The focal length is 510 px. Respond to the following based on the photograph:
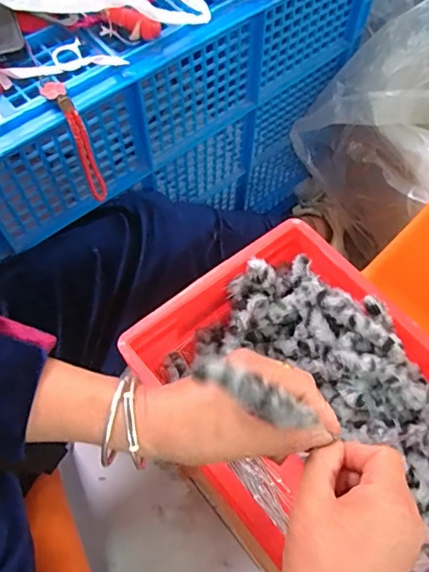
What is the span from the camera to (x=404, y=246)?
1.797 ft

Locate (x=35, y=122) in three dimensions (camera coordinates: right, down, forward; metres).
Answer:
(-0.164, -0.150, 0.472)

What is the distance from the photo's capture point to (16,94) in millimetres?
492

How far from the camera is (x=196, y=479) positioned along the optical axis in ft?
2.638

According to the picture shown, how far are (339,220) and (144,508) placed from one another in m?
0.588

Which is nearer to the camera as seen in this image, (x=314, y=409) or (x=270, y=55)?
(x=314, y=409)

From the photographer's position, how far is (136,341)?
49.3 centimetres

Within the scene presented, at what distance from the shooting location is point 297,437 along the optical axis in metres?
0.337

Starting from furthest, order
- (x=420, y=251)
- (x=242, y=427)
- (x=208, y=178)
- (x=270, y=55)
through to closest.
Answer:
(x=208, y=178), (x=270, y=55), (x=420, y=251), (x=242, y=427)

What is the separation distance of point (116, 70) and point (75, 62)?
0.141ft

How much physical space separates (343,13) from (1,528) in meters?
0.704

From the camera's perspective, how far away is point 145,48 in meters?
0.513

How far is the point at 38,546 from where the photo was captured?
535 mm

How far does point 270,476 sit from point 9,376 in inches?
11.05

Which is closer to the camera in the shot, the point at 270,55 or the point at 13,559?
the point at 13,559

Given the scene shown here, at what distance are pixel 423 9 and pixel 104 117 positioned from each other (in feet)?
1.472

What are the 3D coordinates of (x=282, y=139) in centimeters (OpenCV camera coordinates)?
(10.9, -23.7, 81.8)

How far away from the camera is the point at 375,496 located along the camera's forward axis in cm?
29.5

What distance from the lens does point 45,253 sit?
22.66 inches

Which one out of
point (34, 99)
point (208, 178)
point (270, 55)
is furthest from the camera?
point (208, 178)

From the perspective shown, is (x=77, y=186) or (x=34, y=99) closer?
(x=34, y=99)

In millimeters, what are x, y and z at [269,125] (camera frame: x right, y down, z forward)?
(83, -241, 763)

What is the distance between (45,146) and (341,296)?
331mm
